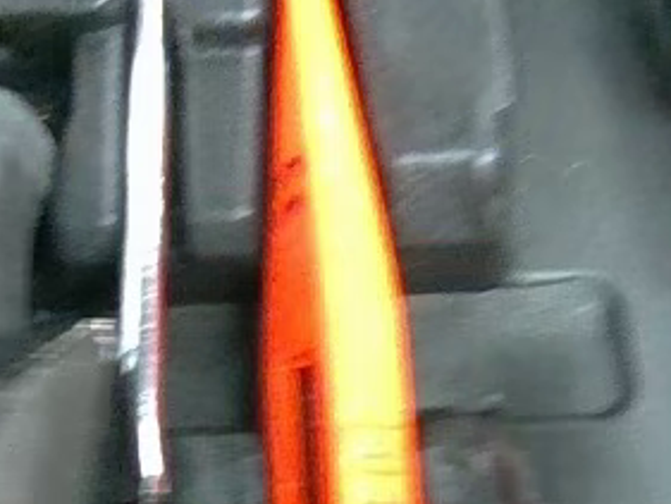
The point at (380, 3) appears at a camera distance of 12cm.
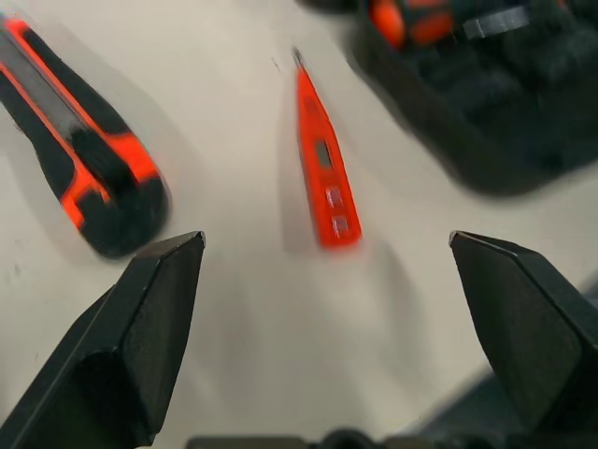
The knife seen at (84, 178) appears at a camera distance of 14cm.
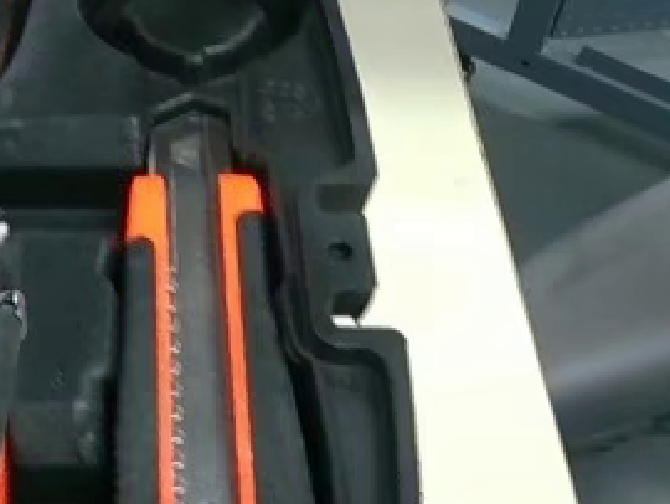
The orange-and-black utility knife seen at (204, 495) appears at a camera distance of 17cm.
